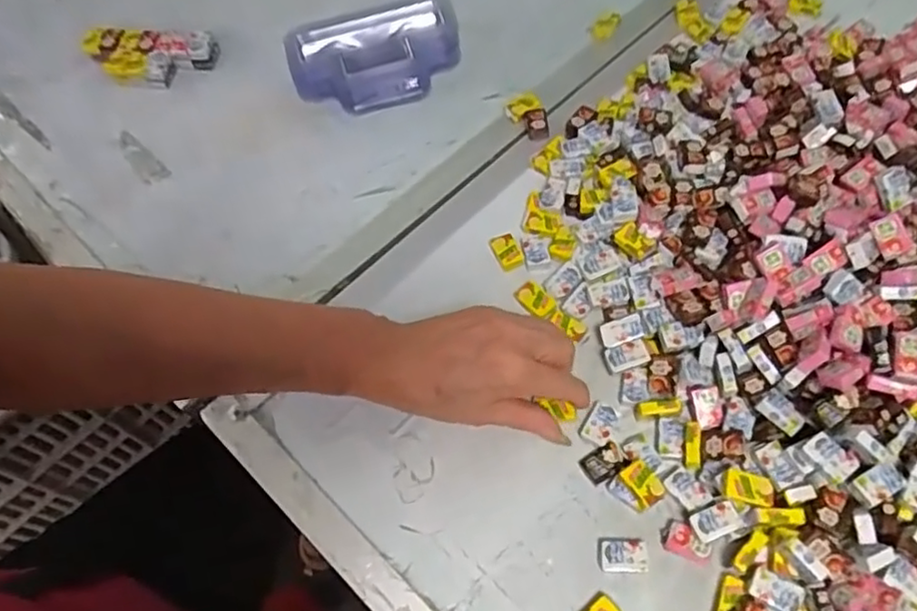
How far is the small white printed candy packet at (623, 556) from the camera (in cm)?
38.1
